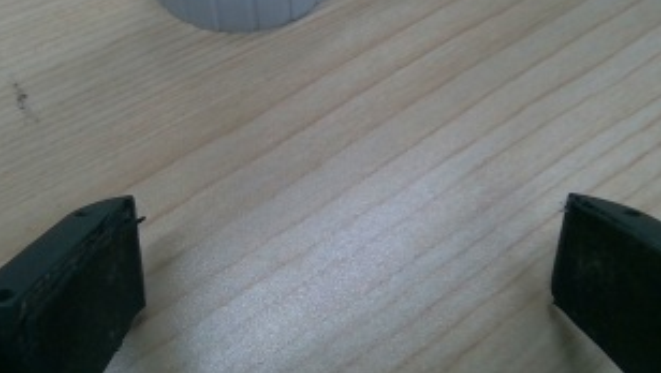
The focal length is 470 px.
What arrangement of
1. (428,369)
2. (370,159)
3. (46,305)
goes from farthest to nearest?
(370,159)
(428,369)
(46,305)

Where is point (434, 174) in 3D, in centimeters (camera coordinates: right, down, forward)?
(2.5, -0.3, 11.5)

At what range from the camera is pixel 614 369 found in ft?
0.322

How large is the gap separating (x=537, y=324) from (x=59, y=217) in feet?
0.362

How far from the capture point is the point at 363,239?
0.108 metres

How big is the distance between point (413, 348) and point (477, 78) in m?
0.073

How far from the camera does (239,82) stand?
0.125 metres

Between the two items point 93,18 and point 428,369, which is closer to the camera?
point 428,369

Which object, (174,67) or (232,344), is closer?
(232,344)

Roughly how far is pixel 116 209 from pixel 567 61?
122 mm

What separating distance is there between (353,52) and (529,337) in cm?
8.3

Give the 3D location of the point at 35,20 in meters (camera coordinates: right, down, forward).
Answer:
(-0.088, -0.050, 0.132)

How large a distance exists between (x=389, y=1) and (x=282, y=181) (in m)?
0.066

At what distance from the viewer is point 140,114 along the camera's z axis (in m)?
0.119

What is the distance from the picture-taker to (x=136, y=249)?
0.083 metres

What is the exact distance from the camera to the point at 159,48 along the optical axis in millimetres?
129

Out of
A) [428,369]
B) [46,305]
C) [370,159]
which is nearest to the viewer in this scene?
[46,305]

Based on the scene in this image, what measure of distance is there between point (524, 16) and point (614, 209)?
0.261 ft

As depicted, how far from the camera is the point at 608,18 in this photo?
14.0 cm

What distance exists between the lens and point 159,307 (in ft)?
0.325

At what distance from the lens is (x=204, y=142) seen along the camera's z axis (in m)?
0.117

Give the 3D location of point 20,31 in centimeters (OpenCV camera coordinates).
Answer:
(-9.1, -4.6, 13.0)
